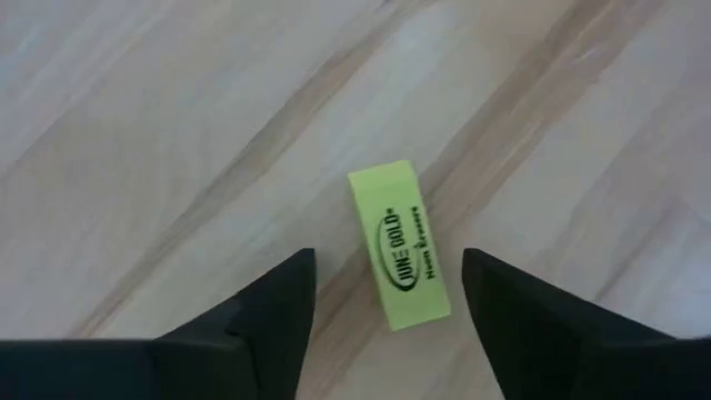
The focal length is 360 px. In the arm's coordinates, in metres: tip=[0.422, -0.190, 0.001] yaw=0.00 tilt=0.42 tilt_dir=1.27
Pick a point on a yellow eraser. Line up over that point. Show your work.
Yellow eraser: at (386, 189)
Spot straight below the gripper: (391, 265)
Gap right in the picture ≈ -0.002 m
Gap up in the picture ≈ 0.023 m
Picture right, in the arm's axes = (cos(yaw), sin(yaw)) = (cos(0.00), sin(0.00)) = (1.000, 0.000)
Picture up, in the arm's axes = (-sin(yaw), cos(yaw)) = (0.000, 1.000)
Move = gap right × picture right + gap up × picture up = -0.002 × (1.000, 0.000) + 0.023 × (0.000, 1.000) = (-0.002, 0.023) m
Goal = tip + move = (0.422, -0.190) + (-0.002, 0.023) = (0.420, -0.167) m
Length of the move = √((-0.002)² + 0.023²) = 0.023 m
Lined up before moving (within 0.02 m)? 0.023 ≥ 0.02, so no
